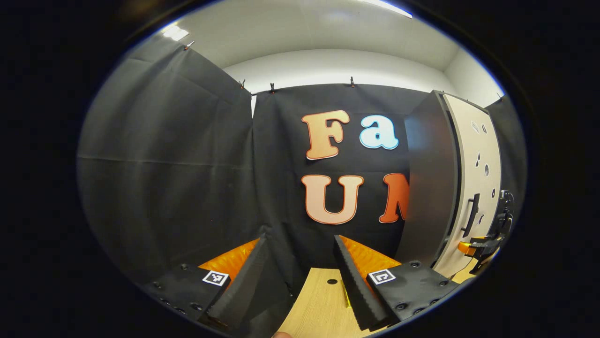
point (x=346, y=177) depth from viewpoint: 803 mm.
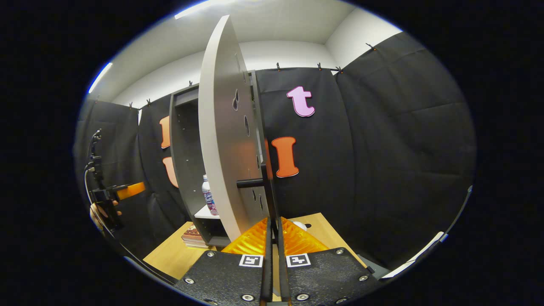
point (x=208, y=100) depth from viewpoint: 56 mm.
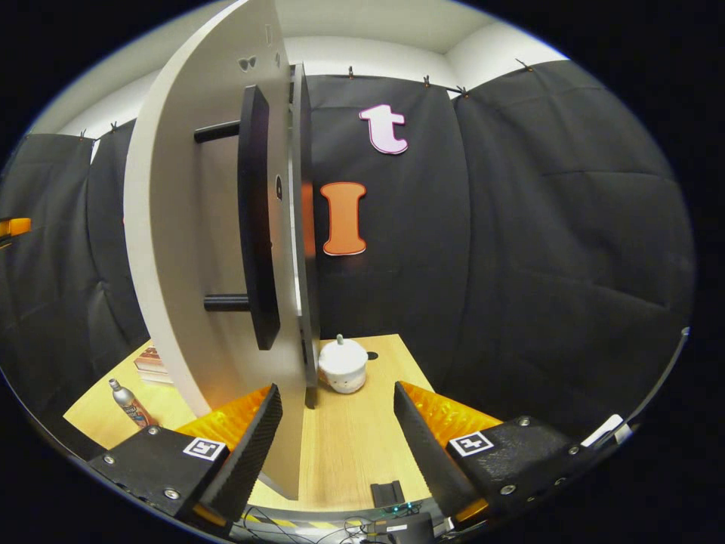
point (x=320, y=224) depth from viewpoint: 286 mm.
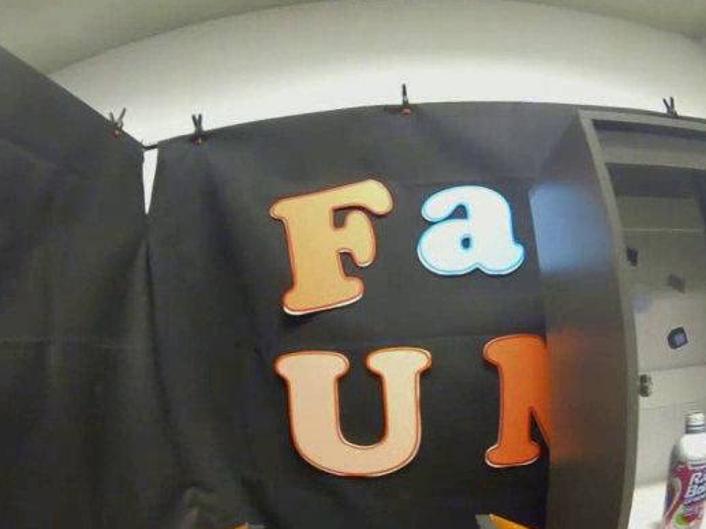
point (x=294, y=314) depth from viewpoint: 988 mm.
